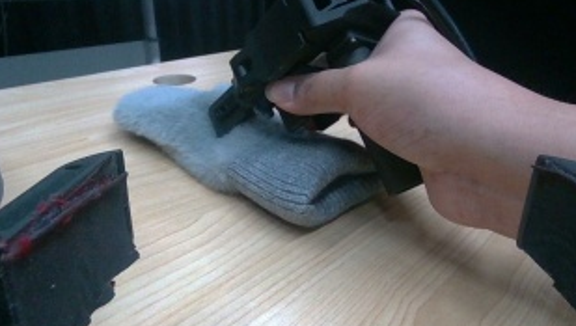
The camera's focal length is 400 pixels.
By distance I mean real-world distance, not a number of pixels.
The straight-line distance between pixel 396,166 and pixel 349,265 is 5 cm.
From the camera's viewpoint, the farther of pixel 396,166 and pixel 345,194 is pixel 345,194.
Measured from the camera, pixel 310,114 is 21 cm away.
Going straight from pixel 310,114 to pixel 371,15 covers 6 cm.
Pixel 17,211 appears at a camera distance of 6 cm.
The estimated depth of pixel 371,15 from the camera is 19 cm.
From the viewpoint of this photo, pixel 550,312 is 17 cm away.
